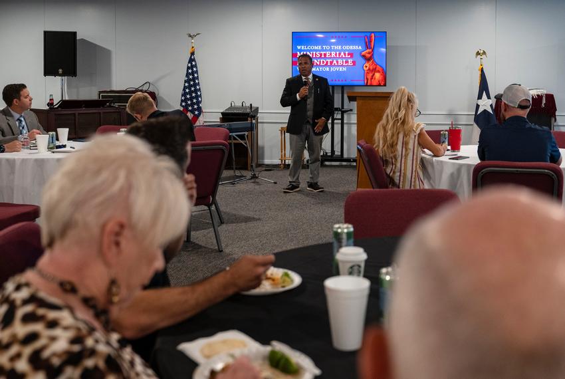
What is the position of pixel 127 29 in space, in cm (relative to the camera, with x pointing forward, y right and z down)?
(1018, -258, -266)

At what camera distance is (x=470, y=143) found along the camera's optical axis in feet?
31.3

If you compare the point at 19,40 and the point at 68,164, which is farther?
the point at 19,40

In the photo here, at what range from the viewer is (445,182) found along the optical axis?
14.1 feet

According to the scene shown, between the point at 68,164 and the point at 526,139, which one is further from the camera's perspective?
the point at 526,139

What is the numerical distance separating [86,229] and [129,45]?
9.81m

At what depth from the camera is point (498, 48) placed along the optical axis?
380 inches

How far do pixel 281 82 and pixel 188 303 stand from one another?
8.80m

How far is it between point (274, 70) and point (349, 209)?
25.9ft

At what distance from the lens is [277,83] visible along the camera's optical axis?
32.9ft

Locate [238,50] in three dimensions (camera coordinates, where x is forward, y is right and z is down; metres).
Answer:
(10.02, -0.72, -2.27)

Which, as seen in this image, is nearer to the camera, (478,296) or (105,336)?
(478,296)

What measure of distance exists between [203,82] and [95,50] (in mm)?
1905

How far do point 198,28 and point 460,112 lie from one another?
4.47m

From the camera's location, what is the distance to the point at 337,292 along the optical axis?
125cm

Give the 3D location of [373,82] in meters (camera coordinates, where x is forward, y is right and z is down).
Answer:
(9.42, 1.40, -1.65)

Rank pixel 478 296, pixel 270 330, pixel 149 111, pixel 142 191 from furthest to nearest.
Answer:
pixel 149 111 > pixel 270 330 > pixel 142 191 > pixel 478 296

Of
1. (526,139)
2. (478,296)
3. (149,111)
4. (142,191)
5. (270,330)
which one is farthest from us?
(149,111)

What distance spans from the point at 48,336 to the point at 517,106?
3632 millimetres

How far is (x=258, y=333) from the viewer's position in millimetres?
1383

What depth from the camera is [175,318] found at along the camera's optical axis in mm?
1446

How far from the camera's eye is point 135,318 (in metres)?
1.46

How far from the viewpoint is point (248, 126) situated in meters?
8.79
